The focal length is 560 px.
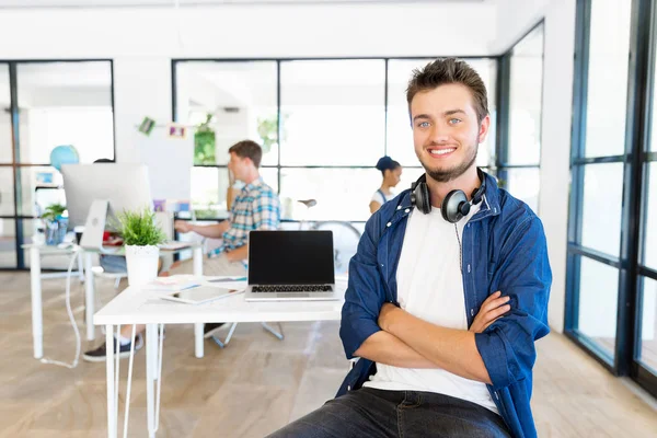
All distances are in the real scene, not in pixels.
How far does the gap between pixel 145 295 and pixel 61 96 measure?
18.4 feet

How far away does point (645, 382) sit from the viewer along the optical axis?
2.99 metres

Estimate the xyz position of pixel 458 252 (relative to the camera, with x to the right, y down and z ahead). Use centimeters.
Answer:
(34, 9, 145)

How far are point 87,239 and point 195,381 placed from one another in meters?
0.98

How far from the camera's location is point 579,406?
2.79 metres

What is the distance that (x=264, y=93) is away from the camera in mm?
6438

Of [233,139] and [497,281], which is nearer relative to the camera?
[497,281]

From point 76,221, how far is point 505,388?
257 cm

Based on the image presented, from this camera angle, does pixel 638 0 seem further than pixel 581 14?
No

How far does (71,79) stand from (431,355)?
6.58 m

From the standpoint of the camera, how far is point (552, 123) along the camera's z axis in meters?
4.25

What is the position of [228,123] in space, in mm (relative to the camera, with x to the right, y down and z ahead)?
(-1161, -1111, 6500)

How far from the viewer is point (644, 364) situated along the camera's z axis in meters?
3.06

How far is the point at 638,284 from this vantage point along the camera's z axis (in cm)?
308

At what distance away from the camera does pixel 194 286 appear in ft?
7.14

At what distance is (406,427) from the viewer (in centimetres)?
132

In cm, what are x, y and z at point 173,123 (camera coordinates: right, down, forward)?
(-173, -107, 627)

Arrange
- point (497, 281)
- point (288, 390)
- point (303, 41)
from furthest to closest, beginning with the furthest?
point (303, 41), point (288, 390), point (497, 281)

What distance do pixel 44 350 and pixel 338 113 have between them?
400cm

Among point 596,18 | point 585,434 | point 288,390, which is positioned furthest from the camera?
point 596,18

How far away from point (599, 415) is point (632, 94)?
5.59 ft

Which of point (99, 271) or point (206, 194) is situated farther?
point (206, 194)

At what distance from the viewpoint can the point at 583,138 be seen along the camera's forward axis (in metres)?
3.85
